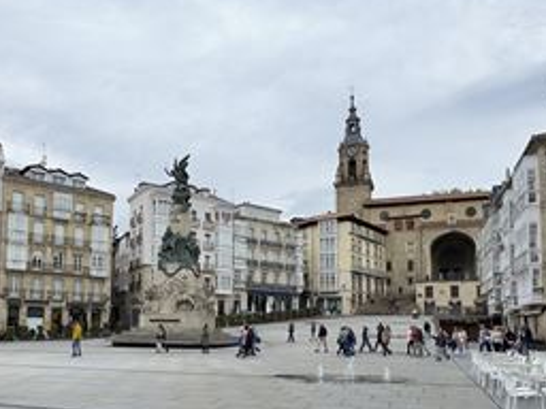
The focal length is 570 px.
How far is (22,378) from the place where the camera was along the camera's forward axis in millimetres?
16520

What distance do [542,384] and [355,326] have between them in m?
45.1

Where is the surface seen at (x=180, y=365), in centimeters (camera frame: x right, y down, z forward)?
(-385, 660, 2259)

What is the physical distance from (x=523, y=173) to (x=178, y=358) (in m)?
27.0

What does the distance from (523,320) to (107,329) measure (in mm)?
36811

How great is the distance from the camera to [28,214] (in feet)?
199

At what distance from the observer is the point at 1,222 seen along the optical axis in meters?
57.6

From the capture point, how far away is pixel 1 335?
44233 millimetres

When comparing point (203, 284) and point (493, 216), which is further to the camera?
point (493, 216)

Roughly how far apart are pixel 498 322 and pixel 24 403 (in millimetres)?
54009

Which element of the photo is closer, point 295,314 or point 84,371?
point 84,371

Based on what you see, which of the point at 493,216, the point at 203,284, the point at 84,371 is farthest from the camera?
the point at 493,216

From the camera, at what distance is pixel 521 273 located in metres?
41.3

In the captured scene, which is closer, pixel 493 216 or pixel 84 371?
pixel 84 371

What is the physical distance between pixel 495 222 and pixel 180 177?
32467 millimetres

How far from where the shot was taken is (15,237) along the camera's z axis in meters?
58.8

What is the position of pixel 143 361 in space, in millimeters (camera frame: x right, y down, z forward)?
(-5848, 7044, 24598)

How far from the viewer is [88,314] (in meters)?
64.8

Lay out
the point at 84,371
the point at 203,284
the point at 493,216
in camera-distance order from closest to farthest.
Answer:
the point at 84,371 < the point at 203,284 < the point at 493,216

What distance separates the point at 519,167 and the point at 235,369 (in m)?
29.2

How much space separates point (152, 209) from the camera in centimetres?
7274

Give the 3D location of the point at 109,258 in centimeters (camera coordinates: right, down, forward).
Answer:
(-2047, 678, 6876)

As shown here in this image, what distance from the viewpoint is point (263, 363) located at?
2472 centimetres
